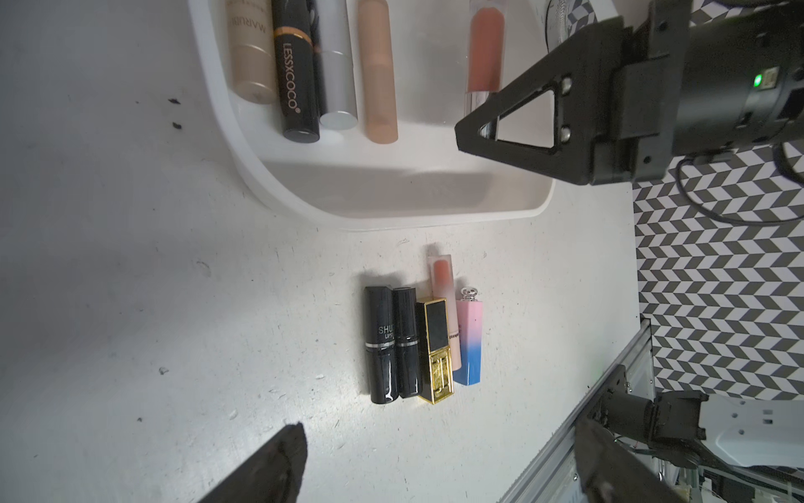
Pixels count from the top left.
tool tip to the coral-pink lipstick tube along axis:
14 centimeters
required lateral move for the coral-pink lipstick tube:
right
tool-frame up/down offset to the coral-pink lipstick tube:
up: 12 centimeters
